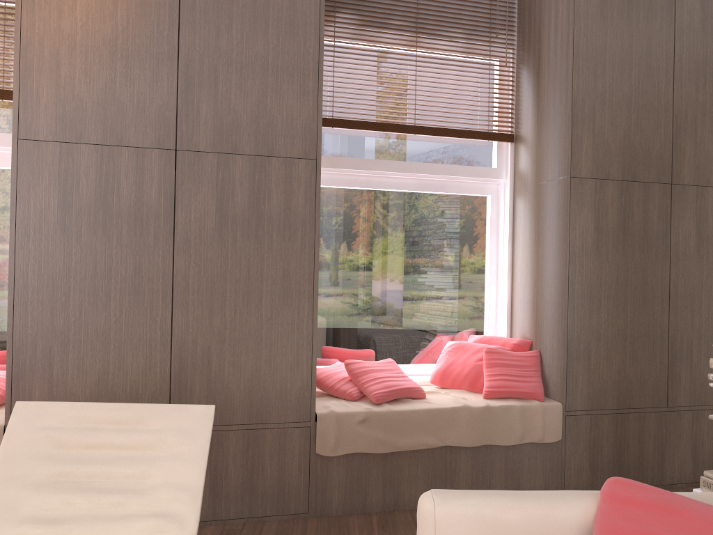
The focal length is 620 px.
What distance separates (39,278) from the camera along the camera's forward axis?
2.78 meters

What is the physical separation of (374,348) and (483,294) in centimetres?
83

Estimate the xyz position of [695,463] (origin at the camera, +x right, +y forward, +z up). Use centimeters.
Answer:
(203, 369, -117)

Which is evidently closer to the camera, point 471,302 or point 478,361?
point 478,361

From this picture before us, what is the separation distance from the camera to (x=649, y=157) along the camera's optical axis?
361 cm

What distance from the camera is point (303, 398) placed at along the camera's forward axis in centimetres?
309

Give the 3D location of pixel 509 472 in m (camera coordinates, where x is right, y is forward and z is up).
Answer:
(0.84, 3.38, -1.12)

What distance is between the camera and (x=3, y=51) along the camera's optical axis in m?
3.26

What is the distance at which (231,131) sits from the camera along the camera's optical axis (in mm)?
3000

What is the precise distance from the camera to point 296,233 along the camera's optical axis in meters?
3.08

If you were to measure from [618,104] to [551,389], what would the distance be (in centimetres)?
169

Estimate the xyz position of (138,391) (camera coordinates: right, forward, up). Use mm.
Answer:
(-1019, 2891, -579)

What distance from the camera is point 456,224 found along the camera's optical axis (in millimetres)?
4078

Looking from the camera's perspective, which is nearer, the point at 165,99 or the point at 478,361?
the point at 165,99

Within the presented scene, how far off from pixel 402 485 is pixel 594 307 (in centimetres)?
147

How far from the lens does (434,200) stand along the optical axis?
4.04 m

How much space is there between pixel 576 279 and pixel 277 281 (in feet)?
5.53

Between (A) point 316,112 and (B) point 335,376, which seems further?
(B) point 335,376

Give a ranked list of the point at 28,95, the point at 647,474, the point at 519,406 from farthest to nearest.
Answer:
1. the point at 647,474
2. the point at 519,406
3. the point at 28,95

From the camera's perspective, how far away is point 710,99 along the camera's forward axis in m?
3.72

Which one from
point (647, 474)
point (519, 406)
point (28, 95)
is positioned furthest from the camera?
point (647, 474)

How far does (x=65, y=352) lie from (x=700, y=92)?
3783 mm

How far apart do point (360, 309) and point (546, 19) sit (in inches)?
82.4
